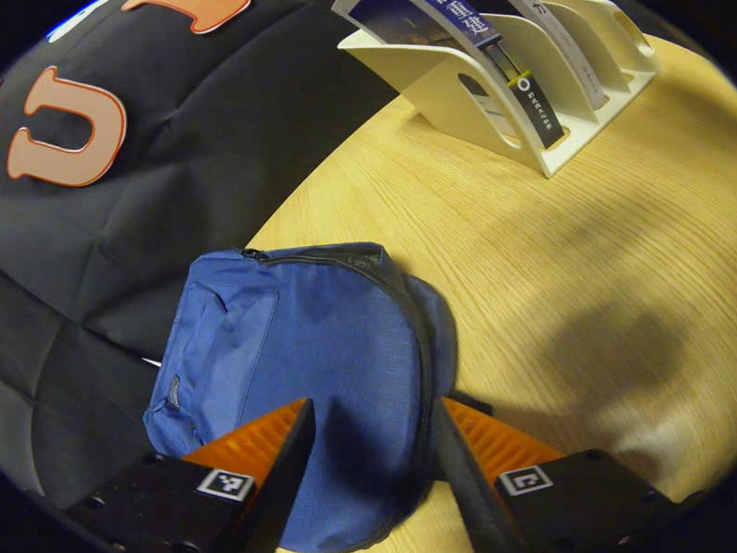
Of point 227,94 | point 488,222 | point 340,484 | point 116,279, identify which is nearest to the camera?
point 340,484

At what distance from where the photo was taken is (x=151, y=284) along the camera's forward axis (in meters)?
0.636

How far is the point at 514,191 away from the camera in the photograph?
23.6 cm

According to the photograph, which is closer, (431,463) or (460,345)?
(431,463)

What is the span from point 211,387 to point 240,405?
2.22 inches

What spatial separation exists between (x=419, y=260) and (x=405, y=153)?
0.220 meters

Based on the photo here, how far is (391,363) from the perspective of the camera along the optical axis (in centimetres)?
15.8

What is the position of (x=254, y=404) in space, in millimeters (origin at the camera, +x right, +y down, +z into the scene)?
(-90, 115, 203)

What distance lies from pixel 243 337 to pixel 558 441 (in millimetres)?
270

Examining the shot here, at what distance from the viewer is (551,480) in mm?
52

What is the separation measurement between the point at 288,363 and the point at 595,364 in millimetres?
211

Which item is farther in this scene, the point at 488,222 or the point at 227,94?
the point at 227,94

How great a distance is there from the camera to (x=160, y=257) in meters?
0.605

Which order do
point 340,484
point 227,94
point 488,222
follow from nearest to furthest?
1. point 340,484
2. point 488,222
3. point 227,94

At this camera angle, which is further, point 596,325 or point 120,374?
point 120,374

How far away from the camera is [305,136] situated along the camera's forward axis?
21.45 inches

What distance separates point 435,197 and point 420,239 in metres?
0.062

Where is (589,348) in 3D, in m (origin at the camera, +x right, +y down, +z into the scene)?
(0.137, 0.048, 0.139)

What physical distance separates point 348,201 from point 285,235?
0.167 m

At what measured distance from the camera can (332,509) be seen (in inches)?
4.78

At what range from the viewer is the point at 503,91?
0.155 metres

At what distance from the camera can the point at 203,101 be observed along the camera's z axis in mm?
389

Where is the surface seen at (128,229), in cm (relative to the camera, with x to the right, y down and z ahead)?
(-54.8, -13.0, 50.7)
